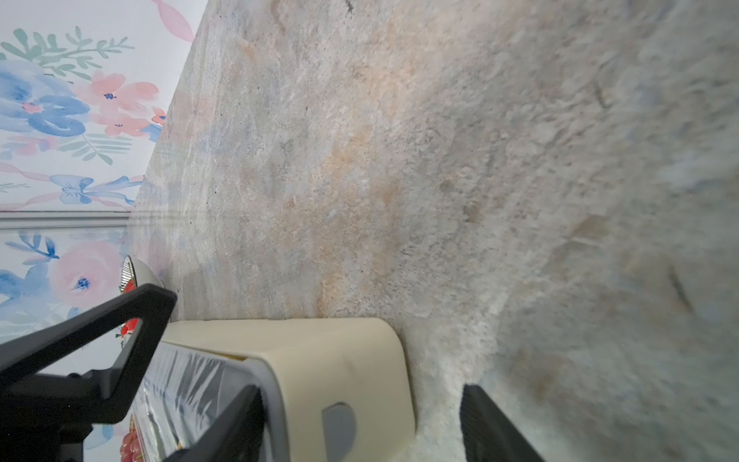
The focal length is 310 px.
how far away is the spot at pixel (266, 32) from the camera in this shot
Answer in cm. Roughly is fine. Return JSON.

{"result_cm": 22}

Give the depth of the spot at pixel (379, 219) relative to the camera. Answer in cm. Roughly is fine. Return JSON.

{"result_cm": 15}

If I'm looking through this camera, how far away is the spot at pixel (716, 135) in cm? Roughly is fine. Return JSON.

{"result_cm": 7}

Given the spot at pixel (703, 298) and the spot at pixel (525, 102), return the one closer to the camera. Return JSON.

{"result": "spot at pixel (703, 298)"}

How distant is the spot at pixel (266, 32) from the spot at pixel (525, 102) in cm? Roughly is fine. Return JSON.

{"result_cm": 20}

